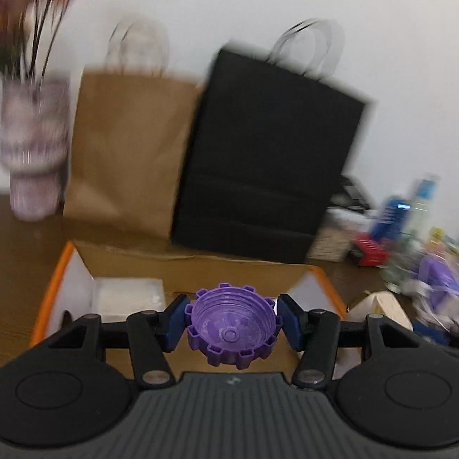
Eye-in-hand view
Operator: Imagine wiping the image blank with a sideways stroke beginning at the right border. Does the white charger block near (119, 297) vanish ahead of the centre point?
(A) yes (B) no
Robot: (B) no
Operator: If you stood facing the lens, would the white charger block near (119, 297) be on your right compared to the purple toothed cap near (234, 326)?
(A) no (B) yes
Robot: (B) yes
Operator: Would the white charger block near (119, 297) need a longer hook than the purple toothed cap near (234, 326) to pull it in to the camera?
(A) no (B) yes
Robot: (B) yes
